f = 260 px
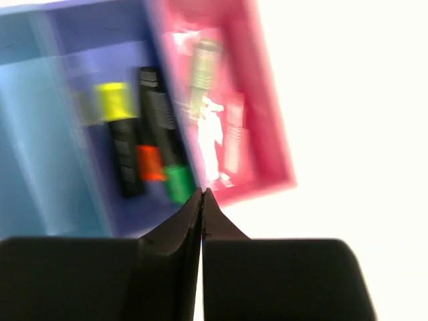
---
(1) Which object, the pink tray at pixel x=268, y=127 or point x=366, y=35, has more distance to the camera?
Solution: point x=366, y=35
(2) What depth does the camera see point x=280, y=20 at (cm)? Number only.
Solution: 28.4
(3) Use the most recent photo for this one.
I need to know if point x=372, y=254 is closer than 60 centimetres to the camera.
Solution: yes
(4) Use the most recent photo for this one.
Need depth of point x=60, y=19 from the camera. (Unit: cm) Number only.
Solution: 18.8
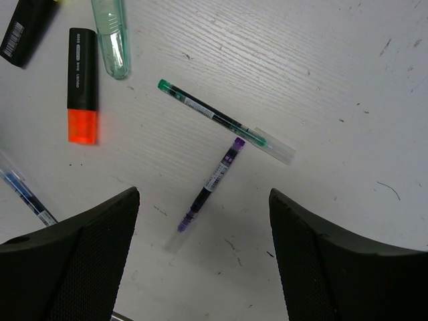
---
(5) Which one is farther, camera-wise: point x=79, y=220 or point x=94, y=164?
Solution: point x=94, y=164
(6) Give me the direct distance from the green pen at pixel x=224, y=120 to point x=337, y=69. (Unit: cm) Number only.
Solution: 10.9
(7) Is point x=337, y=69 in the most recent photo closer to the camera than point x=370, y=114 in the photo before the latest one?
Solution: yes
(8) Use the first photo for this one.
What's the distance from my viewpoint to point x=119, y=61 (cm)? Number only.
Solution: 24.9
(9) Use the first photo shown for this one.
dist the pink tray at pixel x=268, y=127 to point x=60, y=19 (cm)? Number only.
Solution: 18.1
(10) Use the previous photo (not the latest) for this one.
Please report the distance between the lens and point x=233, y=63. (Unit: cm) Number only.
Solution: 25.3
